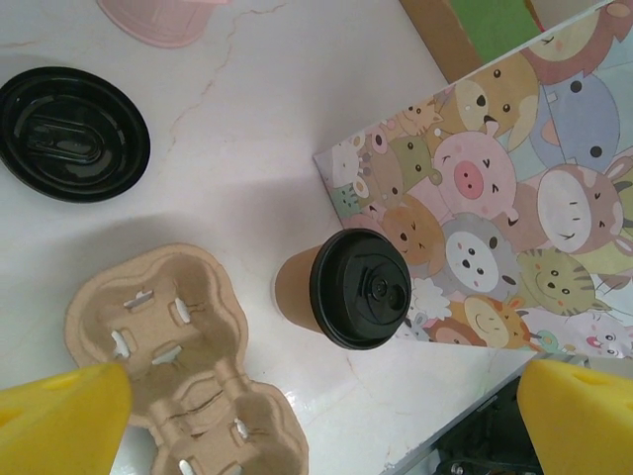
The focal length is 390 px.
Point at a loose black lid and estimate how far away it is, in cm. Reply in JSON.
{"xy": [72, 134], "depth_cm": 26.3}
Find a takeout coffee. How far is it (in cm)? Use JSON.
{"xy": [358, 289], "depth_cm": 26.8}
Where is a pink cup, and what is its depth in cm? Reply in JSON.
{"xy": [163, 15], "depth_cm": 28.0}
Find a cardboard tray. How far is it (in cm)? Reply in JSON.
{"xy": [179, 367], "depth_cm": 27.2}
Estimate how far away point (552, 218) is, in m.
0.23
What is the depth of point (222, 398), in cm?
26.2
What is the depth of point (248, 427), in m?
0.30
